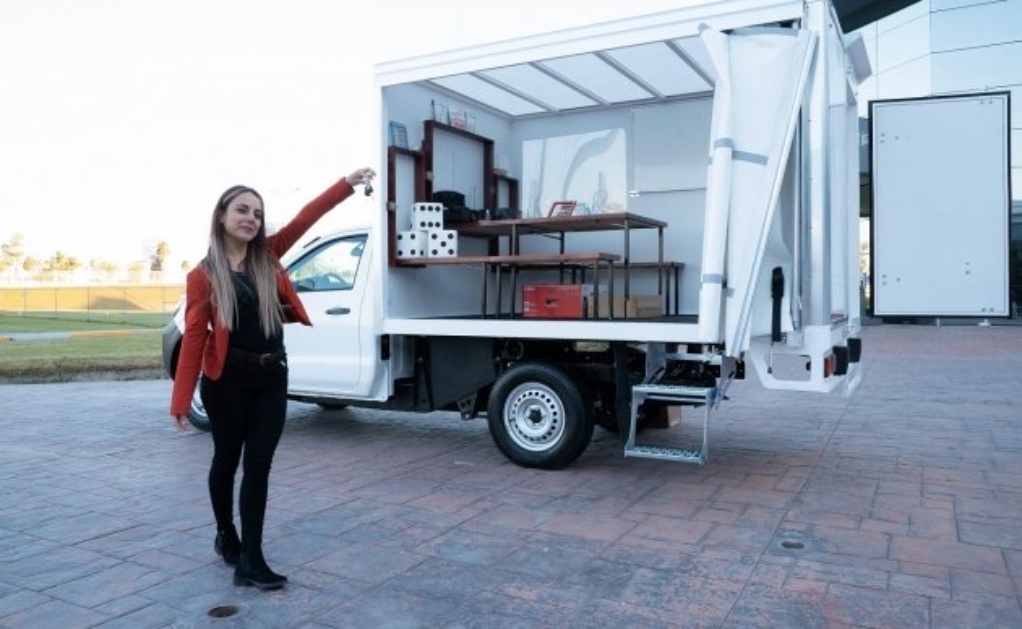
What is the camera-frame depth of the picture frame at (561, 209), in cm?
746.1
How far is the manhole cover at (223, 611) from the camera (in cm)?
356.1
